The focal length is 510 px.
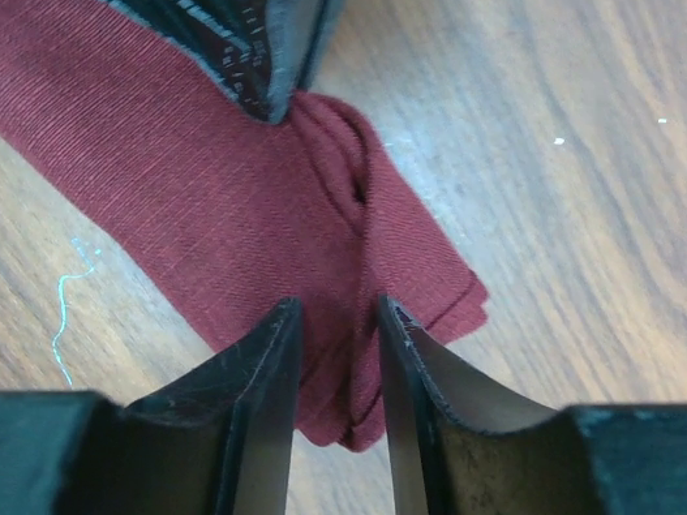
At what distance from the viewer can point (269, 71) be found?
0.121 meters

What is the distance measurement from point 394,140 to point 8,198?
12.6 cm

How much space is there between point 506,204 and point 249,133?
90 mm

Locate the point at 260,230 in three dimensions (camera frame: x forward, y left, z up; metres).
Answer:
(0.157, 0.026, 0.008)

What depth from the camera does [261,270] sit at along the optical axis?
15.9cm

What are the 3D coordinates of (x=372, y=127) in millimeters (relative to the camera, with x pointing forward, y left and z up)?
(154, -9, 39)

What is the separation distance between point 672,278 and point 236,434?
0.187 metres

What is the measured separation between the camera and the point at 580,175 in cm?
17.8

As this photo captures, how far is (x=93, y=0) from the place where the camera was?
0.465 ft

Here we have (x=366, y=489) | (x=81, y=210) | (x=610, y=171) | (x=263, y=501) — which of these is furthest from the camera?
(x=366, y=489)

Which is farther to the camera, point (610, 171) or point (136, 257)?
point (610, 171)

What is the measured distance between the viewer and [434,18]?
0.160 meters

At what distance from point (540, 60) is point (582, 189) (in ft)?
0.154

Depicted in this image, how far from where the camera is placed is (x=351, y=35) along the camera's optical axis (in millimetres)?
159

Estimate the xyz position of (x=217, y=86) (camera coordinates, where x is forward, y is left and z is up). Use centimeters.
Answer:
(15.2, 3.8, 5.1)

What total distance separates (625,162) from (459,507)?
15.9 centimetres

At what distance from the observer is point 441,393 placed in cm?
8.1

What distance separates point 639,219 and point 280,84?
13.9 cm

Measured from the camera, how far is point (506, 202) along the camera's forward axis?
0.178 m

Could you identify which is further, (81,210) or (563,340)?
(563,340)

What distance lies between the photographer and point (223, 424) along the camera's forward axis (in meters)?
0.063

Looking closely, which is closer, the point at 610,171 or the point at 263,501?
the point at 263,501

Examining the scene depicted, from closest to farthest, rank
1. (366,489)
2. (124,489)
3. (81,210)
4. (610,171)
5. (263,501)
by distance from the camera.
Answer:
(124,489), (263,501), (81,210), (610,171), (366,489)
